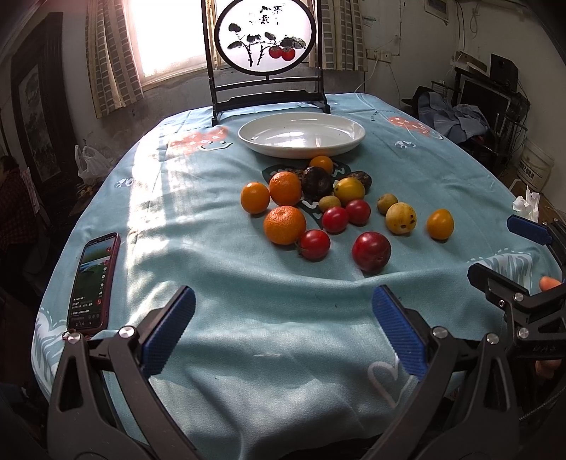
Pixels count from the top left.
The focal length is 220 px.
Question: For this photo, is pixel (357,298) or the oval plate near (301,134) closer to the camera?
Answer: pixel (357,298)

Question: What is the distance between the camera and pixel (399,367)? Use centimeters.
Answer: 11.6 cm

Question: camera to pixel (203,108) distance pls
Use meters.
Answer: 0.729 m

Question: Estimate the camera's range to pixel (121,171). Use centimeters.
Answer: 38.8 cm

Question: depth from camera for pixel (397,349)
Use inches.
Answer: 3.0 in

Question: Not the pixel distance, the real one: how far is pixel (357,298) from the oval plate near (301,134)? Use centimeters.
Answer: 37.7 cm

